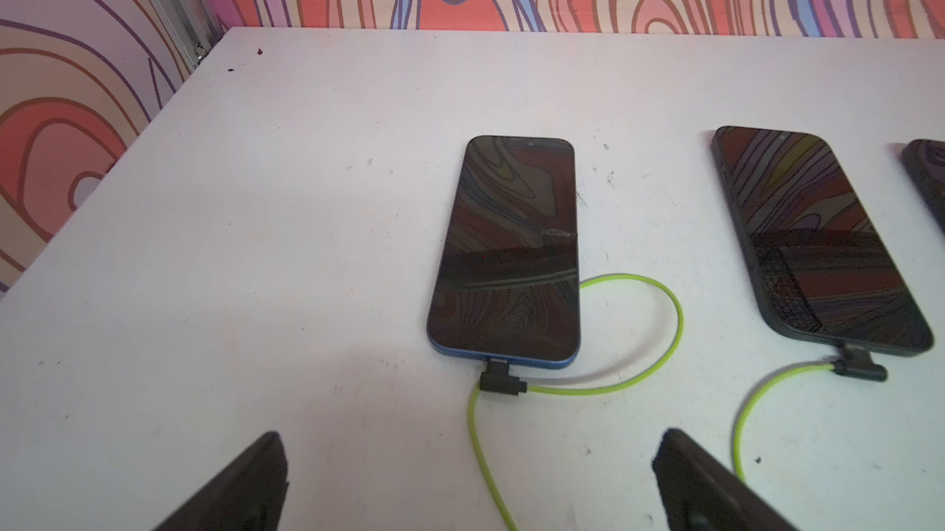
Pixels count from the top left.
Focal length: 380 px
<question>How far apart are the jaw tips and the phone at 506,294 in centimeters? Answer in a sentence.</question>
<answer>That's about 9.8 centimeters.</answer>
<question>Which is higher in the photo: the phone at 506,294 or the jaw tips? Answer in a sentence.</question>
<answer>In the photo, the phone at 506,294 appears higher than the jaw tips.</answer>
